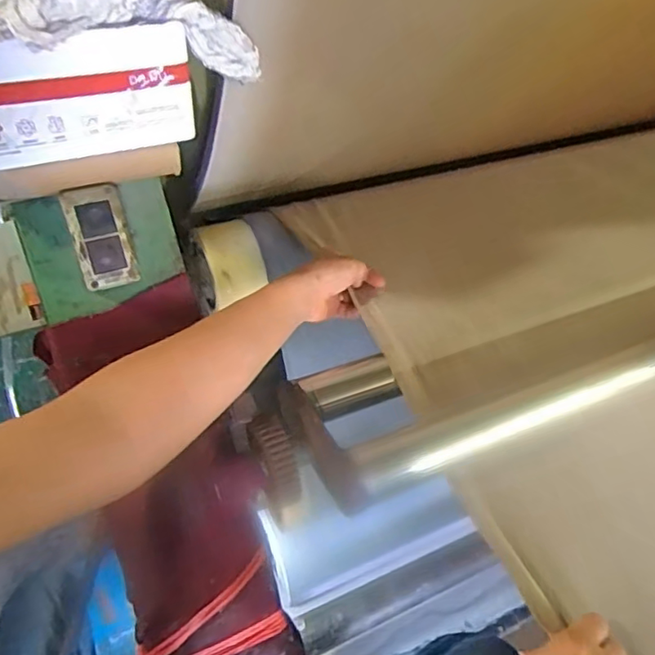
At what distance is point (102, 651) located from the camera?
0.867 m

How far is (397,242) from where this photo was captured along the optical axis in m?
0.753

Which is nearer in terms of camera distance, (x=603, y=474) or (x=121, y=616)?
(x=603, y=474)

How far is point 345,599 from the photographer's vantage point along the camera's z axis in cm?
93.2

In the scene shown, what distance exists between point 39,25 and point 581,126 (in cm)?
94.0

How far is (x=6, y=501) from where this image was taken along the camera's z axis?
333 millimetres

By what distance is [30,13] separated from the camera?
0.323 metres

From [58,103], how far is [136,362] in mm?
184

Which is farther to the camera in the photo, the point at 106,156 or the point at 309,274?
the point at 309,274

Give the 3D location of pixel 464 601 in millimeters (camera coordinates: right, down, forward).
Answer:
(262, 524, 1108)

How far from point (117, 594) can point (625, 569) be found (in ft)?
2.365

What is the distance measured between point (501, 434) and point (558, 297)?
0.227m

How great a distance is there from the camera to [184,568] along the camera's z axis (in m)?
0.497

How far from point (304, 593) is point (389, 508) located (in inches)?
7.94

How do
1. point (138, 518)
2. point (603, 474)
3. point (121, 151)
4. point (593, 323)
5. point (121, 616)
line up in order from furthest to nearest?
point (121, 616) → point (593, 323) → point (603, 474) → point (138, 518) → point (121, 151)

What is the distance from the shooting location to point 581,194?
2.945ft

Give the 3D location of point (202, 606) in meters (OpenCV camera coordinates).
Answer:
(-0.110, 0.245, 0.510)

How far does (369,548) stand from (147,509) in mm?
632

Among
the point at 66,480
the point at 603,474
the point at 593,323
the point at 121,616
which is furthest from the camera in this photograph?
the point at 121,616

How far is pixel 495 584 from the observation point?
115.8 cm

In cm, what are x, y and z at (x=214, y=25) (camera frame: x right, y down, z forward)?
(-7.8, -20.8, 40.0)

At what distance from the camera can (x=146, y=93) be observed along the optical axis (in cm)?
40.1
